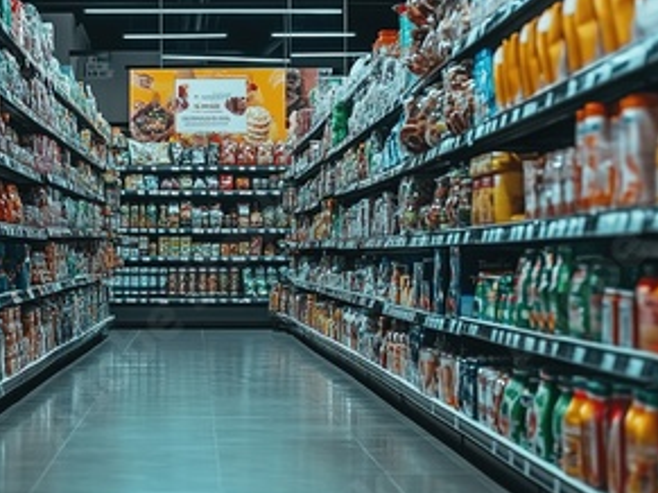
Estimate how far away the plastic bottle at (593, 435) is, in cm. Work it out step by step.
Edge pixels: (597, 381), (592, 486)
Real size ~ 29.9 cm
Apparent size = sqrt((597 - 592)**2 + (486 - 381)**2) = 105 px
Focal length ~ 990 px
Distance = focal length * real size / apparent size = 990 * 29.9 / 105 = 281.9 cm
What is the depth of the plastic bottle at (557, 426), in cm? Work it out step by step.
Edge pixels: (566, 378), (551, 461)
Real size ~ 26.9 cm
Apparent size = sqrt((566 - 551)**2 + (461 - 378)**2) = 84 px
Distance = focal length * real size / apparent size = 990 * 26.9 / 84 = 317.0 cm
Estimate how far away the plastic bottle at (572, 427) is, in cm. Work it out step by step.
Edge pixels: (574, 387), (572, 476)
Real size ~ 26.4 cm
Apparent size = sqrt((574 - 572)**2 + (476 - 387)**2) = 89 px
Distance = focal length * real size / apparent size = 990 * 26.4 / 89 = 293.7 cm
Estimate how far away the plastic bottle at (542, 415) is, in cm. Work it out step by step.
Edge pixels: (546, 373), (537, 454)
Real size ~ 26.9 cm
Apparent size = sqrt((546 - 537)**2 + (454 - 373)**2) = 81 px
Distance = focal length * real size / apparent size = 990 * 26.9 / 81 = 328.8 cm
